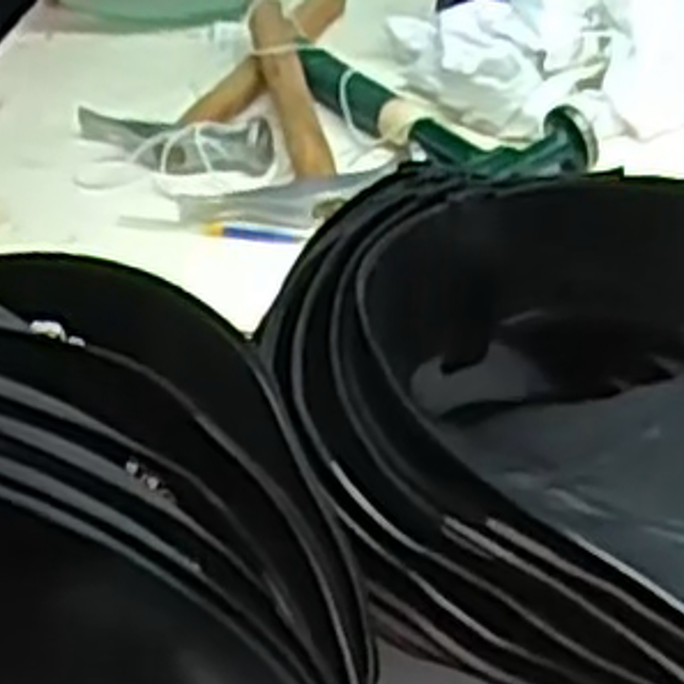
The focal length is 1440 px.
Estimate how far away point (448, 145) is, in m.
0.85
